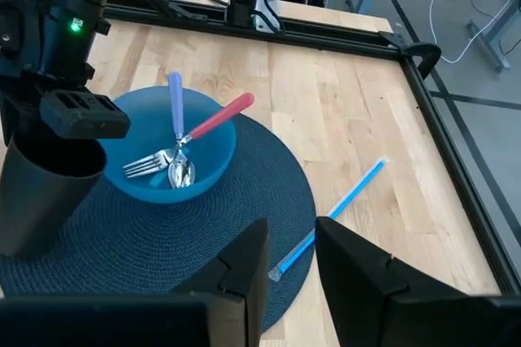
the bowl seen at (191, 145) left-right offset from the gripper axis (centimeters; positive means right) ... -10.7
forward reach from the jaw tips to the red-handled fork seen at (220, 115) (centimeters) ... 31.1
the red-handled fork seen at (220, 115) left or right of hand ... left
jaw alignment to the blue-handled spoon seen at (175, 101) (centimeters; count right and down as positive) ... -12.4, -0.2
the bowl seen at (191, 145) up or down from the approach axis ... down
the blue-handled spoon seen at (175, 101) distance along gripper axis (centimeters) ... 32.7
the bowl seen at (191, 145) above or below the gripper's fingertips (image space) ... above
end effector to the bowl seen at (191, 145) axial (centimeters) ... 33.2
